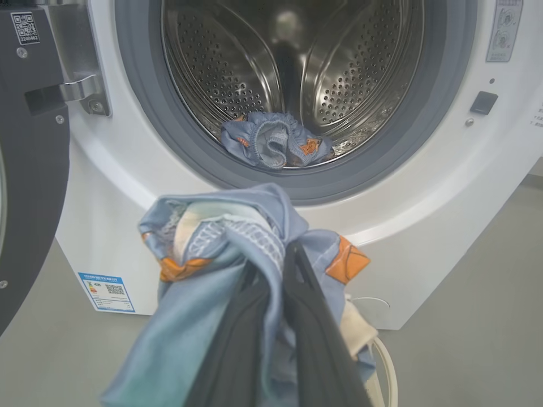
Report the depth value at the white QR sticker at pixel (26, 27). Spell it out.
nineteen centimetres

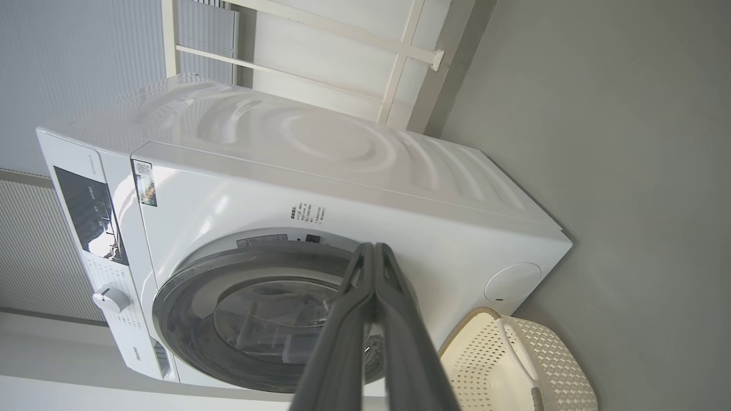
Report the depth value at the white rack at pixel (400, 51). Spell it out.
ninety-eight centimetres

